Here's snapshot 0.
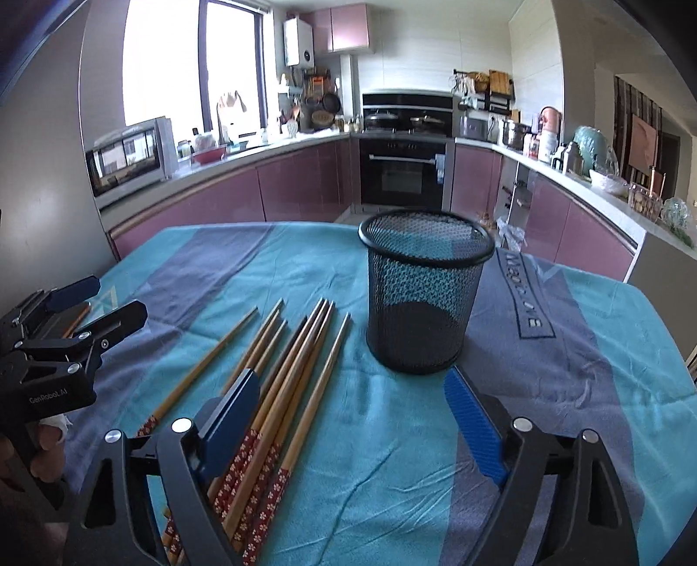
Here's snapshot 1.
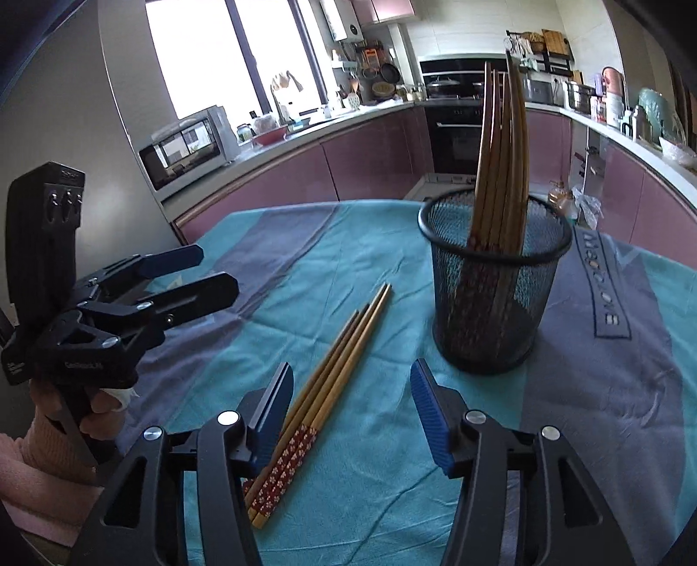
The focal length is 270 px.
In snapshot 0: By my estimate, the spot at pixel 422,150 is 194.3 cm from the camera.
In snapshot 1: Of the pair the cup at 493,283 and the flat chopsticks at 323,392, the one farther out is the flat chopsticks.
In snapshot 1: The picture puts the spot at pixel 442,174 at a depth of 212.8 cm.
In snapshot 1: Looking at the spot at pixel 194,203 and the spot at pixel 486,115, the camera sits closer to the spot at pixel 486,115.
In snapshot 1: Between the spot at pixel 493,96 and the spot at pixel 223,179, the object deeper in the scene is the spot at pixel 223,179.
